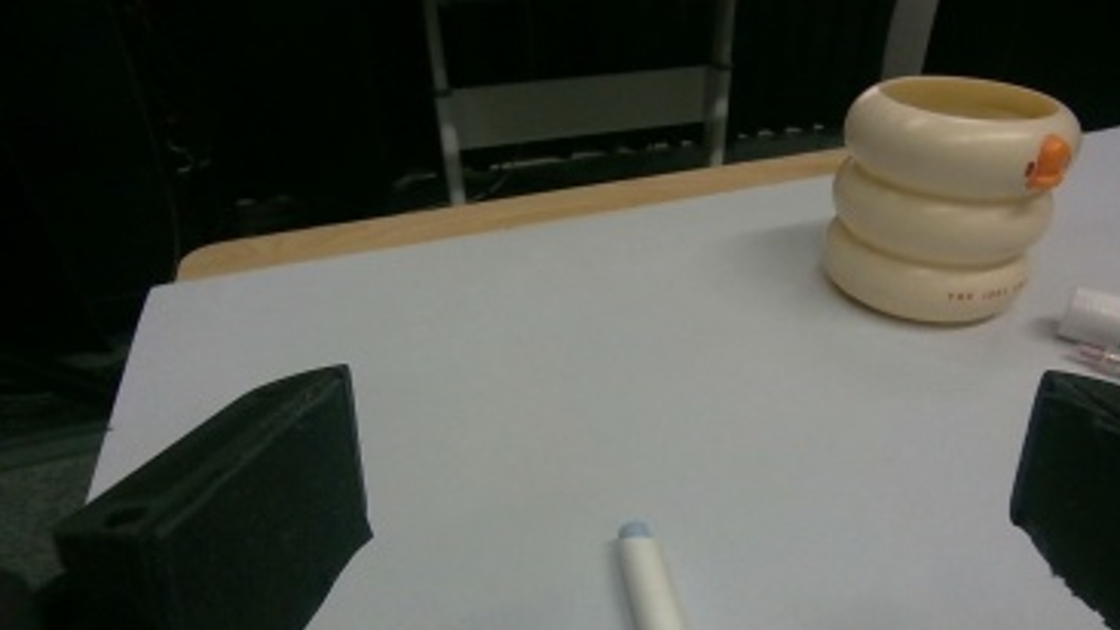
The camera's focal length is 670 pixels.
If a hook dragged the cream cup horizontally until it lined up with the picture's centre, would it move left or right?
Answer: left
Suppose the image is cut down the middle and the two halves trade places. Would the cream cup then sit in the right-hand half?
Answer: no
